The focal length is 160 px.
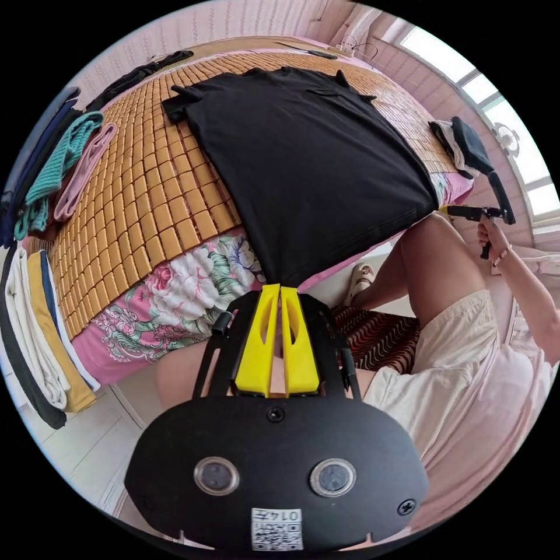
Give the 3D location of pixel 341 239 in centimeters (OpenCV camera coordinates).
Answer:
(8.9, -6.9, 23.1)

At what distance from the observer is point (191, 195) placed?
19.1cm

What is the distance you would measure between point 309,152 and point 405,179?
0.741ft

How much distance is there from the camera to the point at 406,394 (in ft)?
0.524

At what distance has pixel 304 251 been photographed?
0.219 metres

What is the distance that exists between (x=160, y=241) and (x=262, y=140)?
0.728 feet

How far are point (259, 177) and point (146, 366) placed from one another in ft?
1.162

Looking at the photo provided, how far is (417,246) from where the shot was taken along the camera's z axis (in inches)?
12.56

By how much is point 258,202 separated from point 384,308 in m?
0.968

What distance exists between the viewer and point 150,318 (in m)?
0.179

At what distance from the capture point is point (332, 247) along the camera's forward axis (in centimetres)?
22.9

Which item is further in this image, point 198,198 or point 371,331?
point 371,331

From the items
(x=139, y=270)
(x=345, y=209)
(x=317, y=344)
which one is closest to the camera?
(x=317, y=344)

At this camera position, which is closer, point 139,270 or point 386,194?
point 139,270

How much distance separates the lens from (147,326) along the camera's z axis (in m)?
0.181

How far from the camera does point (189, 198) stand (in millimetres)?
190

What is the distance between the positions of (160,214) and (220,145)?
0.143 metres

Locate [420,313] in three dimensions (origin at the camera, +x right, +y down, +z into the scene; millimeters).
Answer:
(312, 63, 289)

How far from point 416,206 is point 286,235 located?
0.313 meters

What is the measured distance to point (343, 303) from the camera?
2.551ft

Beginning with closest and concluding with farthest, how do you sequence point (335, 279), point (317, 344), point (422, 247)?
point (317, 344) → point (422, 247) → point (335, 279)

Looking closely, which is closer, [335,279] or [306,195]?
[306,195]

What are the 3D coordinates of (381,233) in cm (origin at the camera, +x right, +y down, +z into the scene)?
(17.8, -9.3, 25.2)
